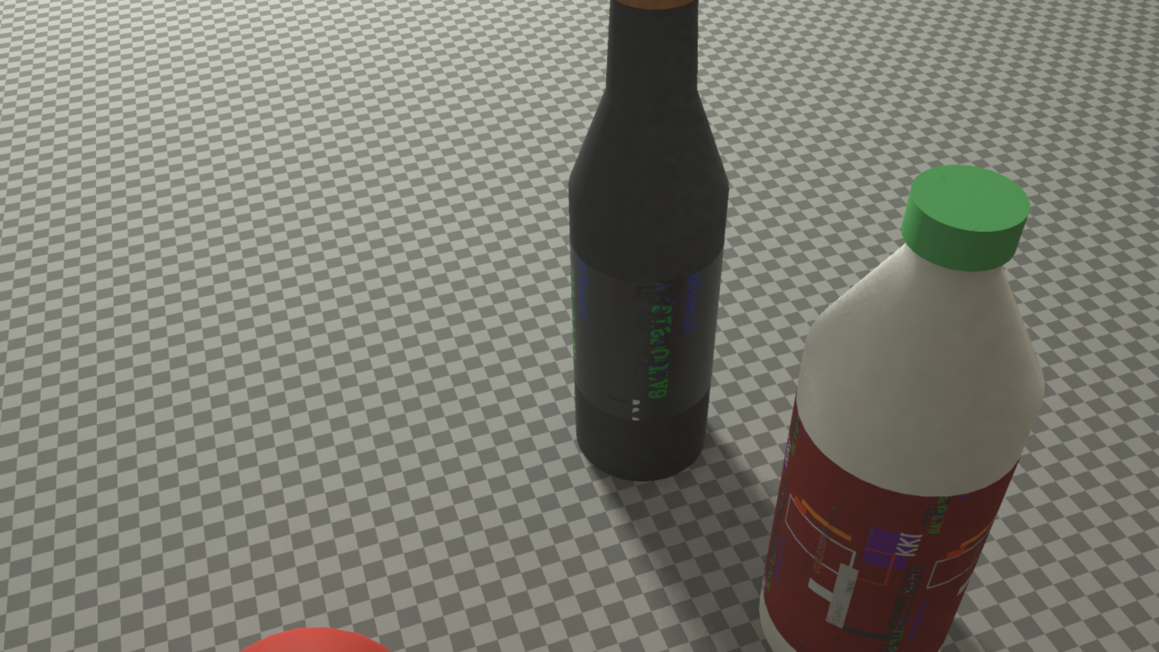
[request] Between the bottle at x=905, y=429 and pixel x=935, y=613, which is further from where the shot was taken?
[reply] Pixel x=935, y=613
[request] Find the depth of pixel x=906, y=548. In cm, please. A rough figure will do.
[reply] 32 cm
[request] When you look at this photo, can you tell me which of the two, pixel x=193, y=302 or pixel x=930, y=597, is positioned farther away from the camera that took it?
[reply] Pixel x=193, y=302
[request] What depth does the camera see pixel x=783, y=512 at? In cm, please. A rough figure will do.
[reply] 35 cm
[request] Pixel x=790, y=564 — depth? In cm, please. A rough figure will do.
[reply] 36 cm
[request] Depth to pixel x=884, y=339, please. In cm, please. A rough figure will do.
[reply] 29 cm
